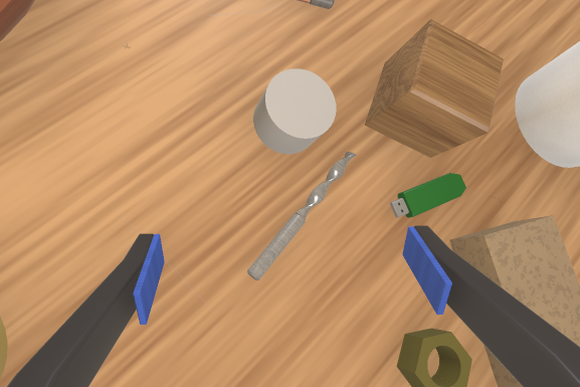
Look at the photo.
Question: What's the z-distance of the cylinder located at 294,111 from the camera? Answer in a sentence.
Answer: The camera is 16.3 cm from the cylinder located at 294,111.

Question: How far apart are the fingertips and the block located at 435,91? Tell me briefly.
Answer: 9.1 cm in a straight line.

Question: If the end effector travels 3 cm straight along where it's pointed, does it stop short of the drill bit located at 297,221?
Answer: no

